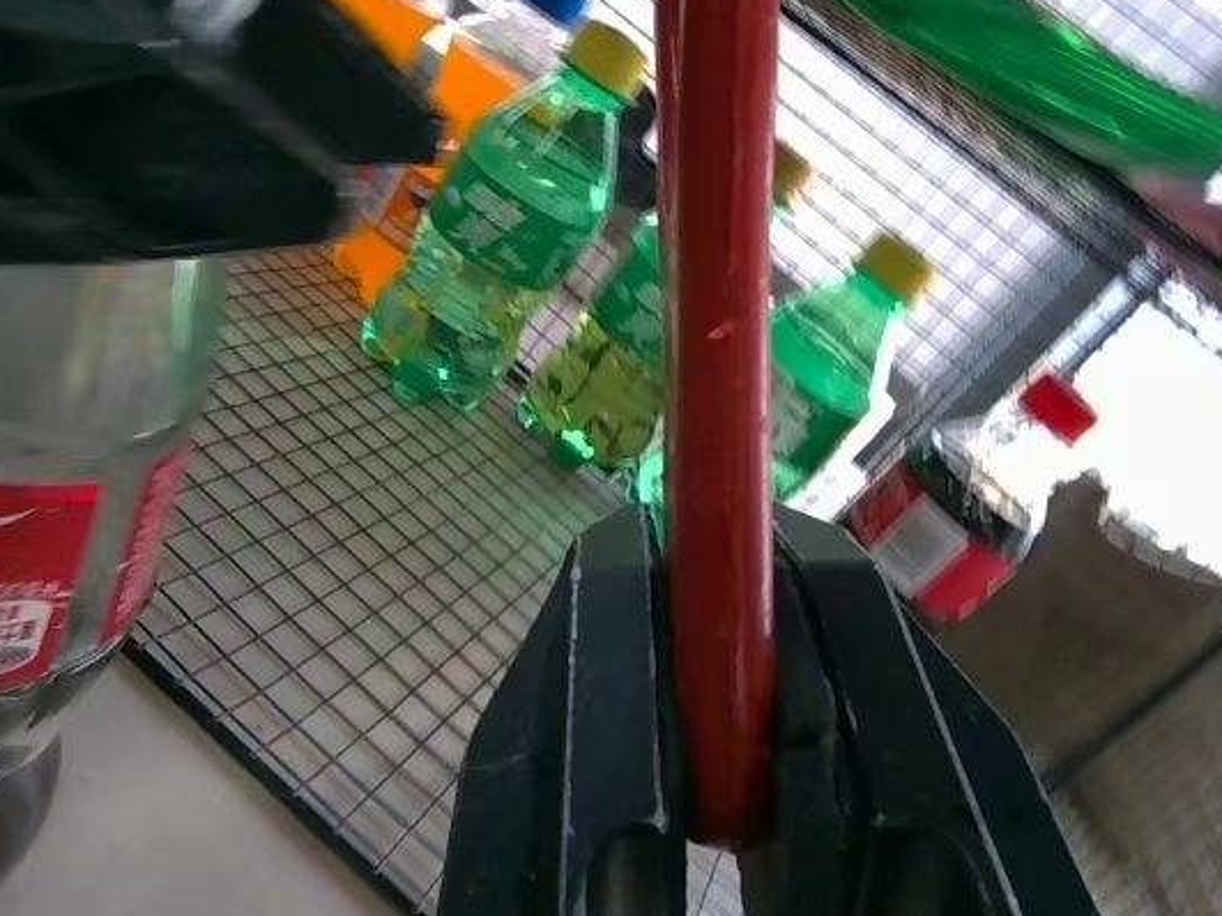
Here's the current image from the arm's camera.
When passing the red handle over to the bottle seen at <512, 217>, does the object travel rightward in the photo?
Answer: no
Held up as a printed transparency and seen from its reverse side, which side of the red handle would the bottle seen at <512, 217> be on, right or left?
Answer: right
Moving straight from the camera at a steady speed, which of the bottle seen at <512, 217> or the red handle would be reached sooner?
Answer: the red handle
